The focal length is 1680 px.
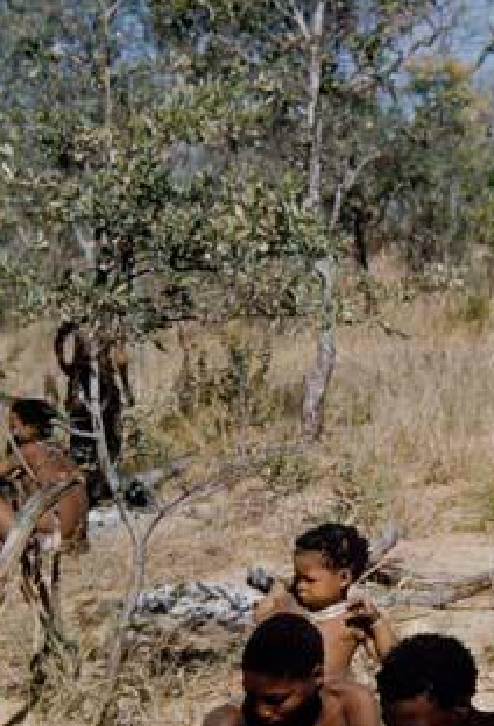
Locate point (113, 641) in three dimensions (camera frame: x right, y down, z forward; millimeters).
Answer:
(-453, 937, 5629)

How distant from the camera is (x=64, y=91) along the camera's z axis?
7.69 m

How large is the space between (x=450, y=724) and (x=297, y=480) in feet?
15.8

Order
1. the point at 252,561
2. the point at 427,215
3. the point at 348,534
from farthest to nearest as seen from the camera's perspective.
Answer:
the point at 427,215, the point at 252,561, the point at 348,534

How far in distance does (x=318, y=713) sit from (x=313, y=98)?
6.52 meters

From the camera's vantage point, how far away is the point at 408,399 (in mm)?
9265

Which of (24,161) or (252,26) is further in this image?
(252,26)

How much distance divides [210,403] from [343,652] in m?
5.05

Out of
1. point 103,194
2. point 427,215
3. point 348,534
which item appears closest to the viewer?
point 348,534

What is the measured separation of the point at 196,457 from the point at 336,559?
12.9 feet

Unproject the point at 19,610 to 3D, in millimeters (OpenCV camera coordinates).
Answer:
(-966, 1054, 7127)

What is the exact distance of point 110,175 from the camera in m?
5.67

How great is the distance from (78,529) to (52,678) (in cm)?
212

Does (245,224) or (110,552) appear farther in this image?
(110,552)

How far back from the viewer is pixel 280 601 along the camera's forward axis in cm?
473

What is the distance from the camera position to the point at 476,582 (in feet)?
21.5

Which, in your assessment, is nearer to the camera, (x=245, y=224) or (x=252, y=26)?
(x=245, y=224)

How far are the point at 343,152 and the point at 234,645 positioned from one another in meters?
5.05

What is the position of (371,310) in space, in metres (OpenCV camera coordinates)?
(0.62, -0.26, 8.42)

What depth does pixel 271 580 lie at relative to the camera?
5870 millimetres

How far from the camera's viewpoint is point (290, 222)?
19.9 ft

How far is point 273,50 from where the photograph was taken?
33.4 feet

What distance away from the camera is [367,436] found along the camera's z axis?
29.4 ft
